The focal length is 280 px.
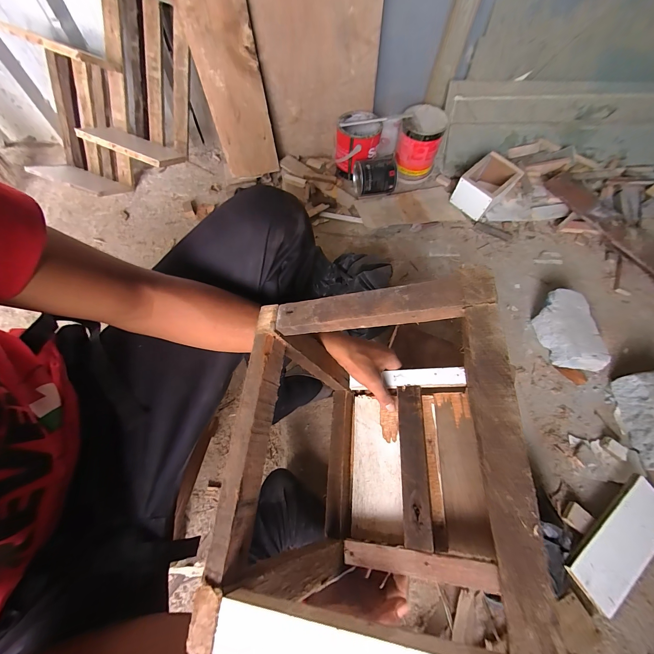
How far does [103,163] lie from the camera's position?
1032mm

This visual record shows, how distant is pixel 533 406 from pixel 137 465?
818 millimetres

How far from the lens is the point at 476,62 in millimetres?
933

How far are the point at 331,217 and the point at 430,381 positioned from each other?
28.41 inches

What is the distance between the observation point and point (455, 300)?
21.3 centimetres

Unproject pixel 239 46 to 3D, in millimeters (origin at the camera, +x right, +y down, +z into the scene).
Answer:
(-246, -786, 788)

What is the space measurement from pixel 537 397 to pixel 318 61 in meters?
1.188

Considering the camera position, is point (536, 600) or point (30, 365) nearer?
point (536, 600)

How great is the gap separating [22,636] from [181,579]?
0.336m

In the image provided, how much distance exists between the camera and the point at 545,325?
2.465 feet

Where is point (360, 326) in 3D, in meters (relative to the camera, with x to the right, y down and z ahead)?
(0.031, 0.000, 0.255)

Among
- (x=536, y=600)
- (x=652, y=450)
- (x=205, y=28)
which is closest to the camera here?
(x=536, y=600)

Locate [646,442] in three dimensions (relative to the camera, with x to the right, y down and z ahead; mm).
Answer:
(715, 259, 628)

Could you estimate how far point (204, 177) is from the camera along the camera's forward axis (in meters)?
1.098

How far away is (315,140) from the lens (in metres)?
1.039

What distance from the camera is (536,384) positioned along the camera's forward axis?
2.347ft

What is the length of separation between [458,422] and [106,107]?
1356 mm

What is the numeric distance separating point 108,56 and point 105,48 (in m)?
0.022

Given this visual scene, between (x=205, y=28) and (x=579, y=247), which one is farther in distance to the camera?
(x=579, y=247)

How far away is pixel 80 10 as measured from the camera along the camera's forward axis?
0.804 metres

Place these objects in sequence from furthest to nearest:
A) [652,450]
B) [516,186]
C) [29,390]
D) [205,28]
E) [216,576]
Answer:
1. [516,186]
2. [205,28]
3. [652,450]
4. [29,390]
5. [216,576]

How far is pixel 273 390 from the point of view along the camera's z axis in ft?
0.886

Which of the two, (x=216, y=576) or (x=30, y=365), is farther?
(x=30, y=365)
